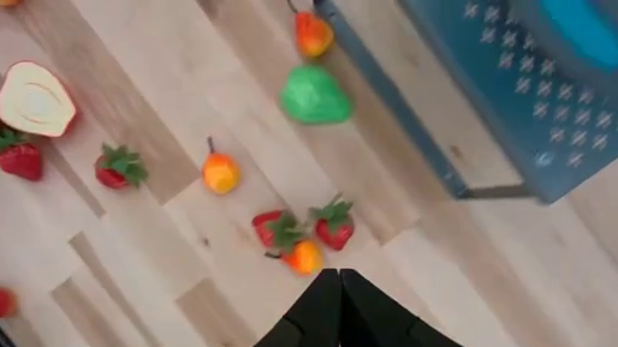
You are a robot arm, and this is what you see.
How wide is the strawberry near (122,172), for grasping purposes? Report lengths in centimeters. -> ~4.2 cm
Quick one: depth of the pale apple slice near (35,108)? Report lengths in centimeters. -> ~31.9 cm
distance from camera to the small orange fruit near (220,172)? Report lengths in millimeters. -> ~318 mm
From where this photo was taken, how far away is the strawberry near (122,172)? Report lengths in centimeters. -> ~31.7 cm
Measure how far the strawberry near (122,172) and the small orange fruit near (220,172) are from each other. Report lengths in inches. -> ~3.2 in
